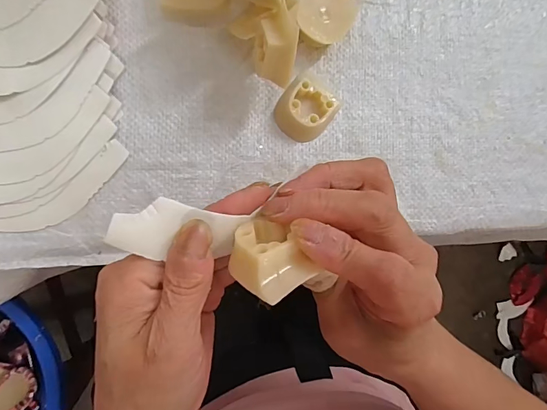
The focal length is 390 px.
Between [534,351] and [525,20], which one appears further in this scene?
[534,351]

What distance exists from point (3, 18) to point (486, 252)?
1172 mm

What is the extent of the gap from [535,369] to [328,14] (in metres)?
1.21

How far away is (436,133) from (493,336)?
3.399ft

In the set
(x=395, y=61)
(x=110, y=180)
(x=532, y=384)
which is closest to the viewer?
(x=110, y=180)

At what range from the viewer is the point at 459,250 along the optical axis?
1.08m

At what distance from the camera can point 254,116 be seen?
277 mm

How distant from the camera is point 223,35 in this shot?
0.895 feet

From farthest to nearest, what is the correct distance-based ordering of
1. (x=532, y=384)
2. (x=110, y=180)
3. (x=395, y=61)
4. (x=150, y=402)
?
1. (x=532, y=384)
2. (x=395, y=61)
3. (x=110, y=180)
4. (x=150, y=402)

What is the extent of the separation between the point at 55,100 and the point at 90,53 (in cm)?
3.7

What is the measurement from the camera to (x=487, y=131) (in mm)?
310

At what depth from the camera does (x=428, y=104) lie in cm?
30.3

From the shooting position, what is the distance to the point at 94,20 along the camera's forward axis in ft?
0.78

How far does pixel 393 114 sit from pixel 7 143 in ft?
0.86

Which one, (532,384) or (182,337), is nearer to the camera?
(182,337)

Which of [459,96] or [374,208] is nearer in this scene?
[374,208]

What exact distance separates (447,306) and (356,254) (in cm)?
113.0

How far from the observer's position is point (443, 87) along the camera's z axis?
305 millimetres

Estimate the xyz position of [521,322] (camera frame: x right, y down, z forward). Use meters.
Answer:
(0.713, 0.340, 1.123)

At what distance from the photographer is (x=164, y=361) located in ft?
0.52

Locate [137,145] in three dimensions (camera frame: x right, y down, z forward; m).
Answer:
(-0.091, -0.040, 0.261)

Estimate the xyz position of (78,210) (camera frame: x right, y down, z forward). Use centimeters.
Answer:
(-12.6, 0.4, 25.3)

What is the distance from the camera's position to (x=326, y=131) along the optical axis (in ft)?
0.94
